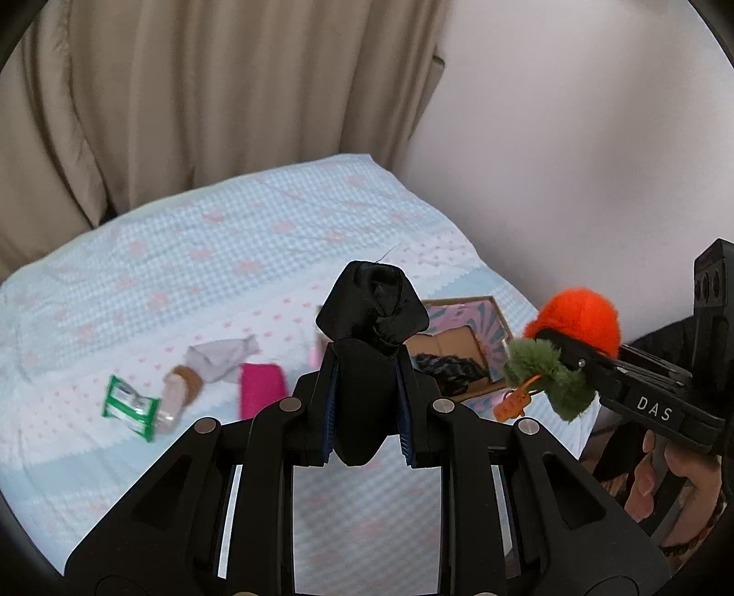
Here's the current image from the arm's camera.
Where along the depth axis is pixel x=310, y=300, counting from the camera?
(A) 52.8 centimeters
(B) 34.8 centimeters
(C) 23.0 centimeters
A
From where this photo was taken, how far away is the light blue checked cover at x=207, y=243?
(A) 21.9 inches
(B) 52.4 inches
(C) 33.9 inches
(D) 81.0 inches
A
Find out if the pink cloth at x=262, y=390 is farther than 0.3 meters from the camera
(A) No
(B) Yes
B
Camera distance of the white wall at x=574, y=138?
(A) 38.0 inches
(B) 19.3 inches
B
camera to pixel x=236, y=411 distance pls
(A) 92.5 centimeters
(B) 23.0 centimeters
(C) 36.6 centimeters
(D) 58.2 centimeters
C
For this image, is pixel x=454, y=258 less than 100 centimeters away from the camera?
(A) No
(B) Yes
B
